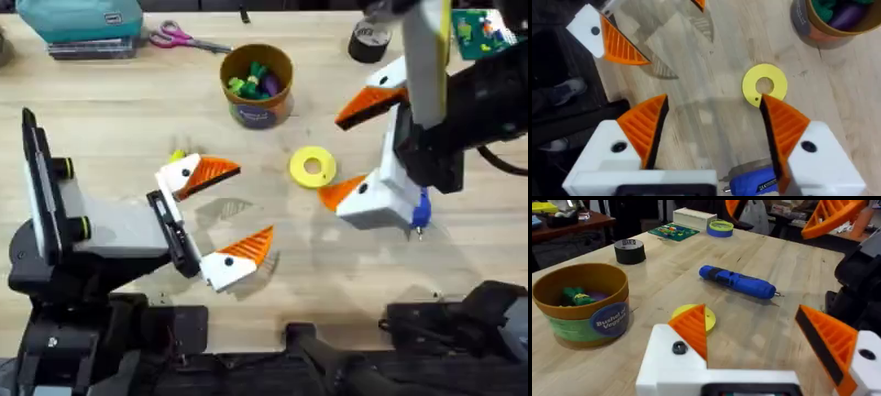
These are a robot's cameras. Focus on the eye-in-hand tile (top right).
Determine whether the point at (571, 14) is positioned farther from the camera than the screwdriver at (753, 182). Reply YES or NO.
=> YES.
Determine whether the point at (709, 86) is positioned farther from the camera than the point at (593, 181). Reply YES or NO.
=> YES.
Determine whether the point at (669, 28) is positioned farther from the camera than the point at (550, 127). Reply YES or NO.
=> YES.
What's the z-distance of the point at (682, 68) from the camera? No need to be exact.
=> Approx. 16 inches.
Let me know the depth of the point at (796, 99). No need to be exact.
=> Approx. 16 inches.
How long would a straight line from the screwdriver at (753, 182) to the point at (571, 14) be? No need to be exact.
=> Approx. 55 inches.
